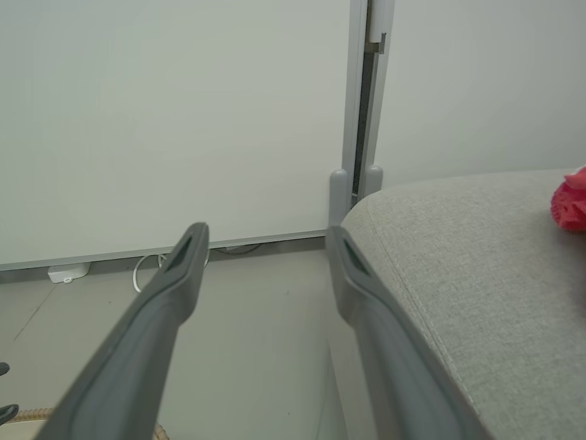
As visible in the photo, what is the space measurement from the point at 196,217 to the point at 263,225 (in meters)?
0.160

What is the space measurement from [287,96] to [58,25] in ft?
1.326

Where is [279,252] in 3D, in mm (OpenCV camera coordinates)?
(-39, 89, 813)

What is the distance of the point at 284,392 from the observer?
51.3cm

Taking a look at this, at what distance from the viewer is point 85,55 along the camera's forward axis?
0.477 metres

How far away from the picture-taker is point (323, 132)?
0.619m

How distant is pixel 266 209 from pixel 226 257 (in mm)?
199

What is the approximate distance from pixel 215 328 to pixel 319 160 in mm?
422

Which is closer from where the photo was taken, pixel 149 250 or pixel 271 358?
pixel 271 358

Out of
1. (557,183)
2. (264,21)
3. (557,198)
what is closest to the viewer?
(557,198)

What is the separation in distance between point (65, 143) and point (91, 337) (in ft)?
1.336

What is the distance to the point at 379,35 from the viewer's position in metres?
0.535

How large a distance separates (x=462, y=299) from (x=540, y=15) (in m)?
0.634

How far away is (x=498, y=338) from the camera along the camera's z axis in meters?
0.197

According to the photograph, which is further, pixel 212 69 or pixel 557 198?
pixel 212 69

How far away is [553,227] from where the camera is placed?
267 millimetres

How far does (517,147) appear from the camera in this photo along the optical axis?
2.308 feet

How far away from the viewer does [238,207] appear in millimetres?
687

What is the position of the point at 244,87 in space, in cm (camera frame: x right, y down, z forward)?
(-9.1, -24.7, 54.8)

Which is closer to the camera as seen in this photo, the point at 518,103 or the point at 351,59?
the point at 351,59

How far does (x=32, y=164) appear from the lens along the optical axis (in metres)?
0.559

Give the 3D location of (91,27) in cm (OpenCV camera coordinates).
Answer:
(-33.5, -32.1, 45.6)

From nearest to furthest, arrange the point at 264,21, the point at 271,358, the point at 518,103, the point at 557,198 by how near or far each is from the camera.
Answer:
the point at 557,198
the point at 264,21
the point at 271,358
the point at 518,103
